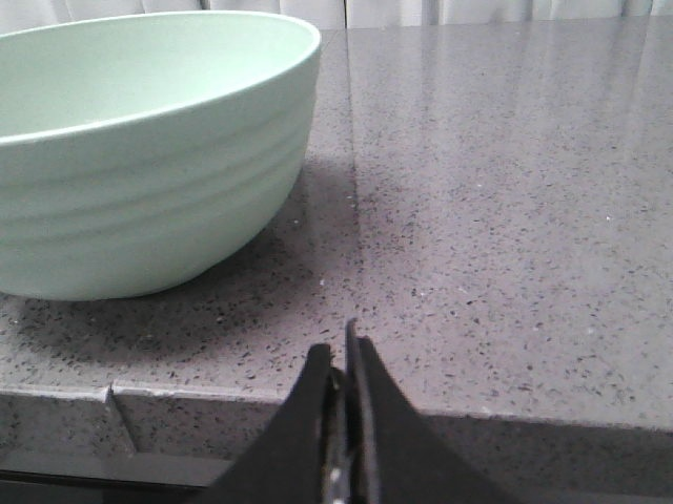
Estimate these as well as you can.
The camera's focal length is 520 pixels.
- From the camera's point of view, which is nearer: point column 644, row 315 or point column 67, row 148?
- point column 67, row 148
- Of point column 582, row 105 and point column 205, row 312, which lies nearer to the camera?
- point column 205, row 312
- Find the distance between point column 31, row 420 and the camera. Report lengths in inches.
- 7.9 inches
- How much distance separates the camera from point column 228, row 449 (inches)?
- 7.7 inches
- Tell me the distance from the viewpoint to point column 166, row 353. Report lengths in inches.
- 8.0 inches
